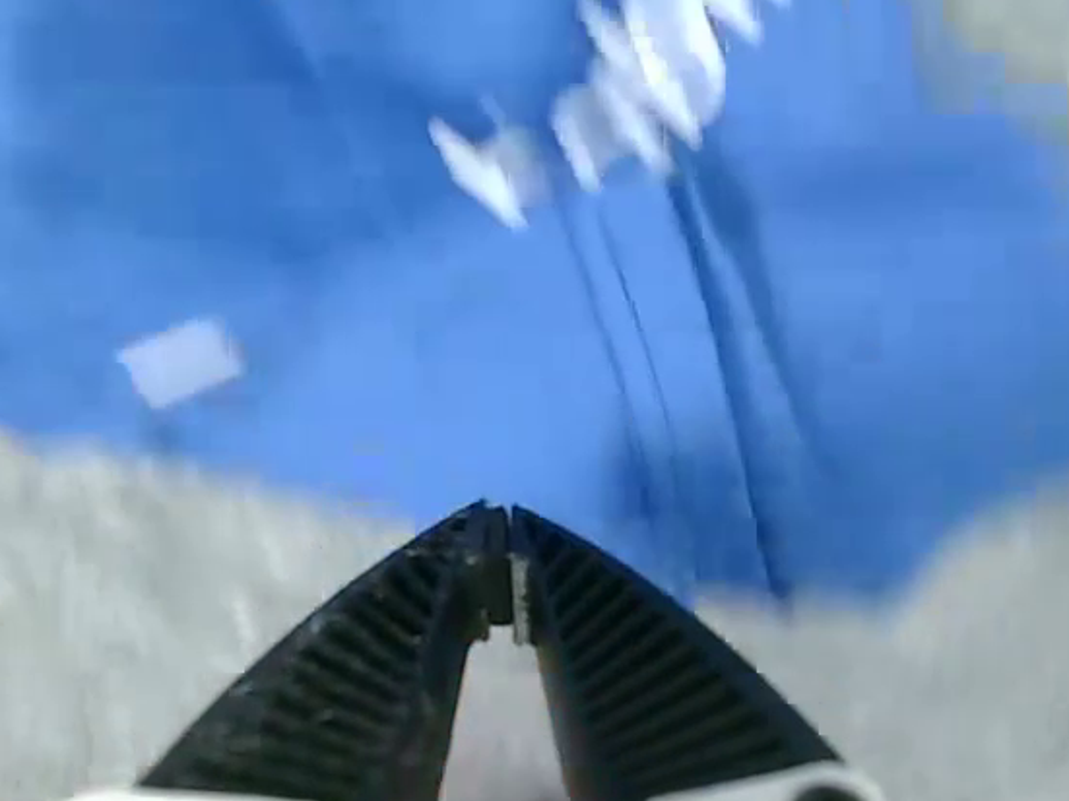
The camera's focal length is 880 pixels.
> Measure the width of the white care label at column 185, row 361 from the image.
1.3 centimetres
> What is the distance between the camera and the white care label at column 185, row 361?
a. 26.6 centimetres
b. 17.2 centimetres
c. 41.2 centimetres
b
